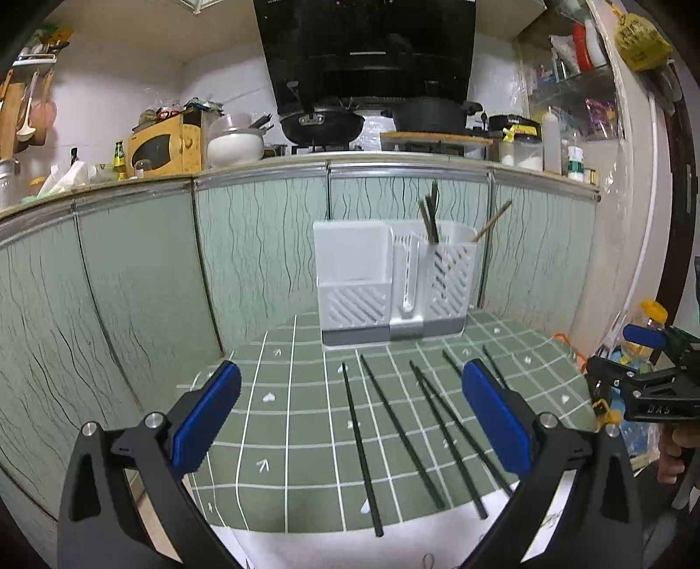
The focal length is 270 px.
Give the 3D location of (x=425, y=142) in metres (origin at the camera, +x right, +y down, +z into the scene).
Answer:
(0.273, -0.529, 0.836)

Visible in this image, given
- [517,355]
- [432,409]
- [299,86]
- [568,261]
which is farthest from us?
[568,261]

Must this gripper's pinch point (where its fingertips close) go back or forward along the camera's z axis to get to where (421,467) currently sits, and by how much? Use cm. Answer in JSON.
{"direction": "forward", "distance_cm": 8.5}

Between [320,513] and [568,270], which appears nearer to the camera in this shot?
[320,513]

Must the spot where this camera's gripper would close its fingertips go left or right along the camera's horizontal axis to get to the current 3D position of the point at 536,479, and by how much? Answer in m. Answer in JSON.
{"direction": "right", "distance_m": 0.047}

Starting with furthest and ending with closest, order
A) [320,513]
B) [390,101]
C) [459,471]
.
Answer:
1. [390,101]
2. [459,471]
3. [320,513]

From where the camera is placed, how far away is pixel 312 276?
0.79 metres

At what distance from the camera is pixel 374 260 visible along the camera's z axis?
37.3 centimetres

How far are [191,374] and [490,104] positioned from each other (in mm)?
1716

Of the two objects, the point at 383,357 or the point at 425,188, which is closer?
the point at 383,357

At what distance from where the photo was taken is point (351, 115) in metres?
0.82

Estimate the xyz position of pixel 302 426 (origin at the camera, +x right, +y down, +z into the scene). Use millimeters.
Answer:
(-53, 151, 267)

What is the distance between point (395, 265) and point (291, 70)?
1.11m

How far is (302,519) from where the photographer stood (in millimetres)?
164

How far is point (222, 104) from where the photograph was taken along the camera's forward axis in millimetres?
1089

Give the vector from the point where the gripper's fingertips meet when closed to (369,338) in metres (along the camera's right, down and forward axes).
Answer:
(0.029, 0.038, 0.272)

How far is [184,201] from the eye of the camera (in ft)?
2.29

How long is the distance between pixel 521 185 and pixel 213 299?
1.05 meters

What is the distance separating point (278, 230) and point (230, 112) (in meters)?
0.96

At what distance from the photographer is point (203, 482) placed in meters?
0.20

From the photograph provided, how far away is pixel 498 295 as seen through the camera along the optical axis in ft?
2.39

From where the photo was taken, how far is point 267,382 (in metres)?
0.33

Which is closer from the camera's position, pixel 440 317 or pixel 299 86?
pixel 440 317

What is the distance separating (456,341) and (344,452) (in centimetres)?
26.9

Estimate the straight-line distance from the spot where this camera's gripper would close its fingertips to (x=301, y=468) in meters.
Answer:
0.17

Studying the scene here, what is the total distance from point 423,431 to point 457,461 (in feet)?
0.18

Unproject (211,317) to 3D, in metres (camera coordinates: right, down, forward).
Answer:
(-0.507, 0.099, 0.893)
